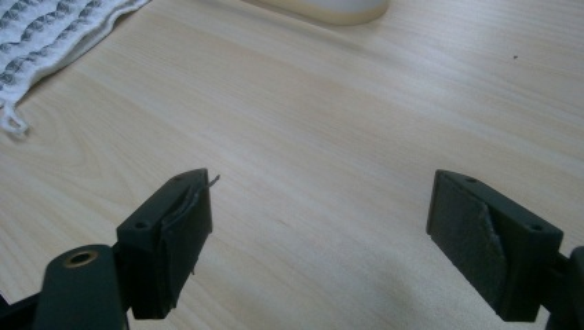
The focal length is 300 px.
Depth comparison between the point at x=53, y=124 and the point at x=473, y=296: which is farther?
the point at x=53, y=124
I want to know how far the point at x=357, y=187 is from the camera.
~14.7 cm
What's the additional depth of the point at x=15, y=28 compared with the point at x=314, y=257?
~11.4 cm
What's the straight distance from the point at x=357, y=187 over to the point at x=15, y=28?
~30.2 cm
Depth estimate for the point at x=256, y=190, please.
~15.1 cm
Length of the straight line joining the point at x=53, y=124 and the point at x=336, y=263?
~19.3 cm
